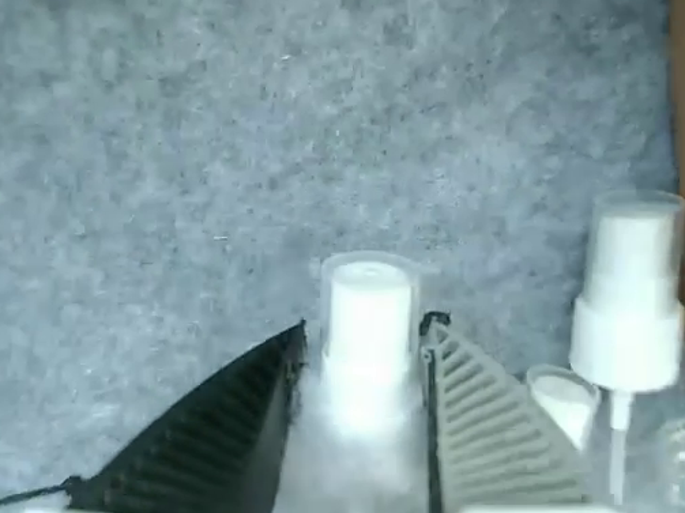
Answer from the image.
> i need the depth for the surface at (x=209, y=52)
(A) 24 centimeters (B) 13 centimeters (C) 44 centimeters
B
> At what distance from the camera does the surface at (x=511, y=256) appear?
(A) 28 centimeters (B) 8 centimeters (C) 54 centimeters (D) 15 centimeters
D
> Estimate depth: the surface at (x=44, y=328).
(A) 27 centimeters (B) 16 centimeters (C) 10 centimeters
B
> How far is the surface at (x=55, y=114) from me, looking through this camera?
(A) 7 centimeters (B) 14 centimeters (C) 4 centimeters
B
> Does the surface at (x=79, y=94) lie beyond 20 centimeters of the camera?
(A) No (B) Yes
A
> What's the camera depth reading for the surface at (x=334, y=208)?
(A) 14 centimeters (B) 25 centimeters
A
